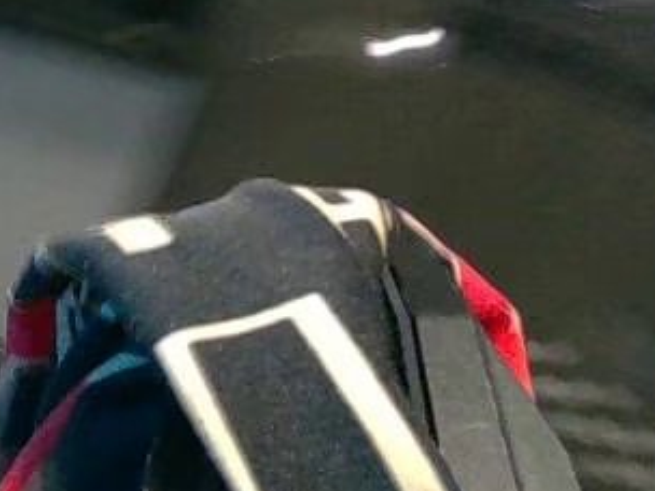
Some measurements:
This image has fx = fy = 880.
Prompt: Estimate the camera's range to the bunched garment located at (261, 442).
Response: about 7cm

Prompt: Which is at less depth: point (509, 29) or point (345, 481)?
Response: point (345, 481)

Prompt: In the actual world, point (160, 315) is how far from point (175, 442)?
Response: about 1cm

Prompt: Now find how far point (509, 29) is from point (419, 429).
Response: about 31cm

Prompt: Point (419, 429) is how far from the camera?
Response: about 7cm

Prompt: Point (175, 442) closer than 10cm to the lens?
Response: yes

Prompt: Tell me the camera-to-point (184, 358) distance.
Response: about 7cm

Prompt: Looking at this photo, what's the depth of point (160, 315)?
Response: about 7cm

